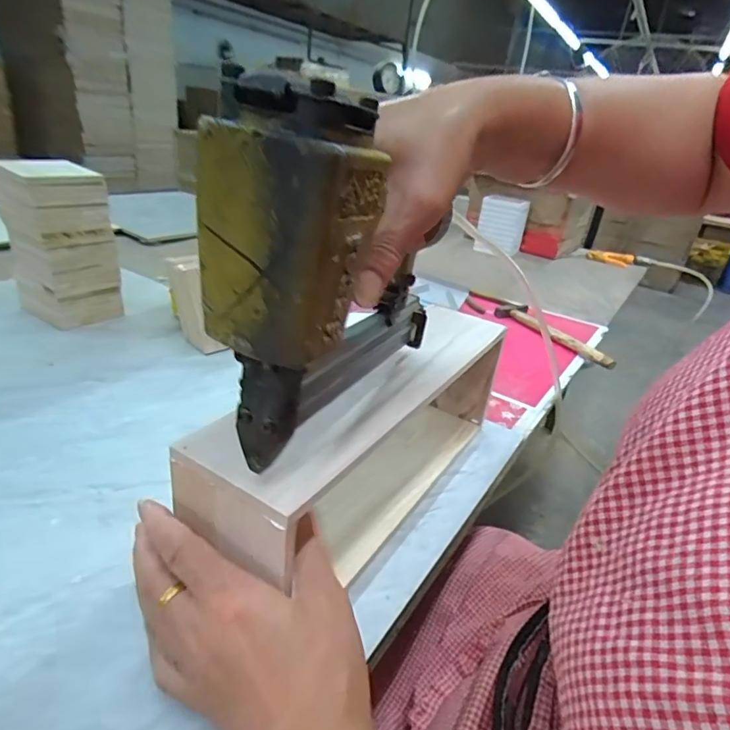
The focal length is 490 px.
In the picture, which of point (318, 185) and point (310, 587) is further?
point (310, 587)

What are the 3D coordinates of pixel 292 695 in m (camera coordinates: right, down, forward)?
(-0.032, 0.147, 0.220)

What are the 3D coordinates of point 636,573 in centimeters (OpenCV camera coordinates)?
(8.9, 6.8, 16.2)

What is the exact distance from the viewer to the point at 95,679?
0.285 m

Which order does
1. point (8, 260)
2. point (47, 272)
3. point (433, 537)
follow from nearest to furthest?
point (433, 537), point (47, 272), point (8, 260)

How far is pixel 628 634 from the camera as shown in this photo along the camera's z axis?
5.87 inches

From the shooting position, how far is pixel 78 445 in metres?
0.462

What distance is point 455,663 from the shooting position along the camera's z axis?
43.0 cm

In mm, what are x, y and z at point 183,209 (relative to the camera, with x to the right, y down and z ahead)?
(-535, -460, 1459)

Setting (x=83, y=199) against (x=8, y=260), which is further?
(x=8, y=260)

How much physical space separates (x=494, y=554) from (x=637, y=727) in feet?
1.294

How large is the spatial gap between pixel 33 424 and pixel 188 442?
304mm

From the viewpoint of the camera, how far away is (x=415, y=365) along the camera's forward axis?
0.403 meters

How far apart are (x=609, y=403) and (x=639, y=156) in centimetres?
242.4

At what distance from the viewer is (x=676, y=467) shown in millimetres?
177

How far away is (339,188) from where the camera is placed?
170 mm

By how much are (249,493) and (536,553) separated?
13.87 inches

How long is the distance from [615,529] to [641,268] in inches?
59.50

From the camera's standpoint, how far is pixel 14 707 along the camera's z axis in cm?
26.9

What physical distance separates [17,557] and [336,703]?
0.266 meters

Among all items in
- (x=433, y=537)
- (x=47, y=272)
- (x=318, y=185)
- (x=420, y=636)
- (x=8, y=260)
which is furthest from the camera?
(x=8, y=260)

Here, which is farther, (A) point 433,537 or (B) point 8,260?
(B) point 8,260

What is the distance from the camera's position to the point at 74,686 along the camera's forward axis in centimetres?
28.1
